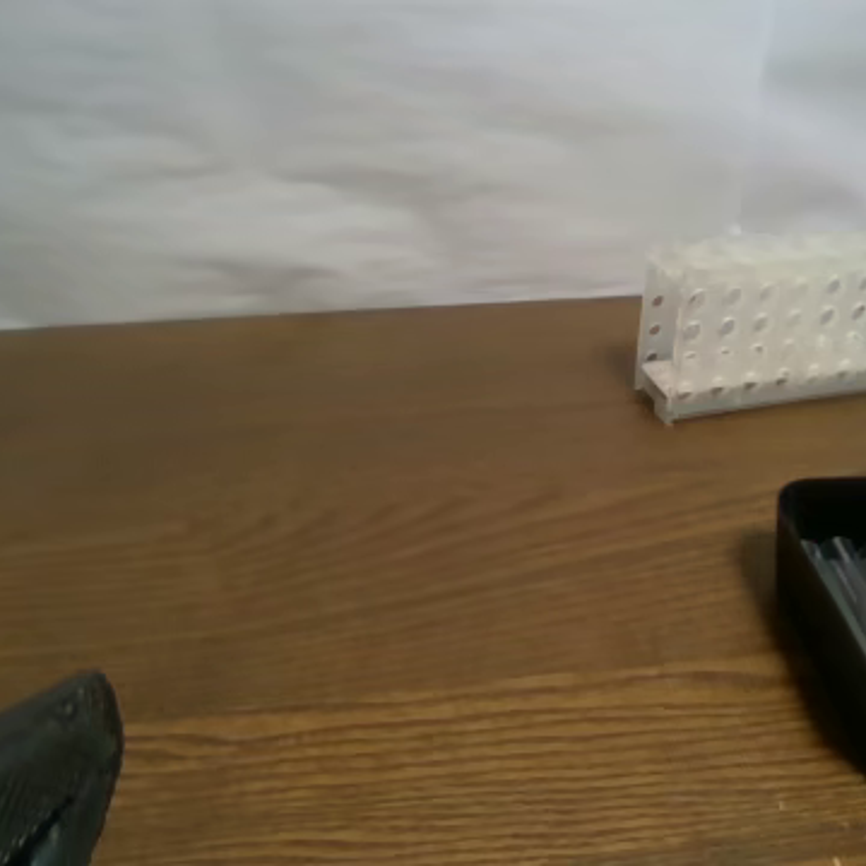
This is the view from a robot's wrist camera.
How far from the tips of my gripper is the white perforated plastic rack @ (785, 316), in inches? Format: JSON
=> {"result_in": 16.4}
